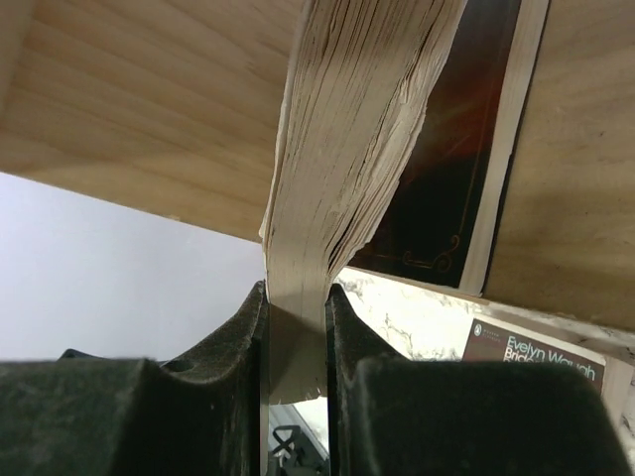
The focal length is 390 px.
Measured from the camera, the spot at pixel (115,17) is 8.5 inches away.
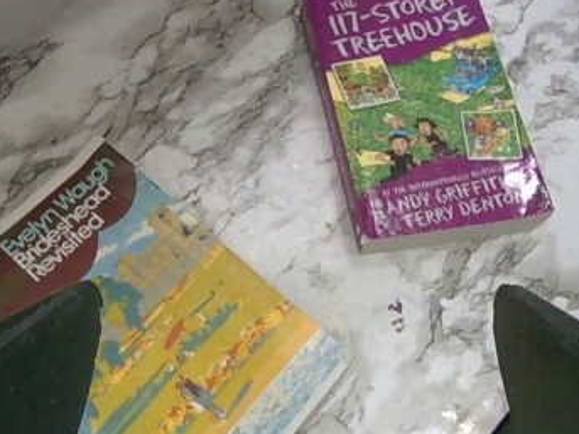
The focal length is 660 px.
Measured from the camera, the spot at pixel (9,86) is 17.2 inches away.
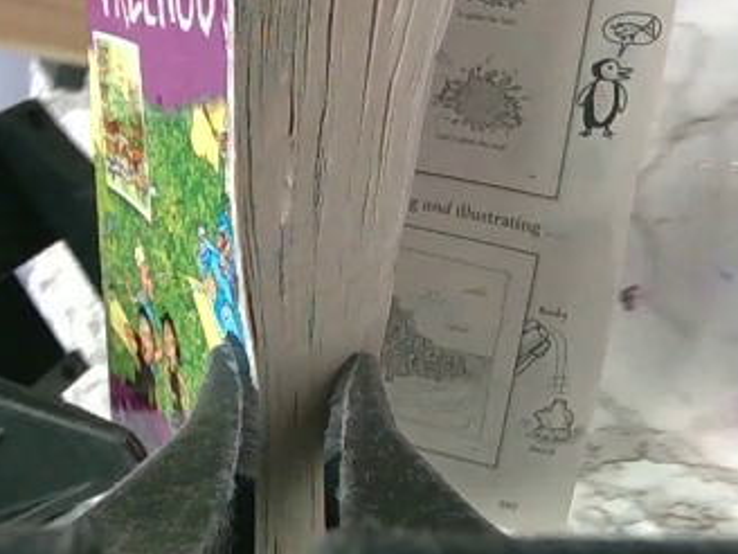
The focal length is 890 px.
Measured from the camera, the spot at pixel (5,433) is 8.2 inches away.
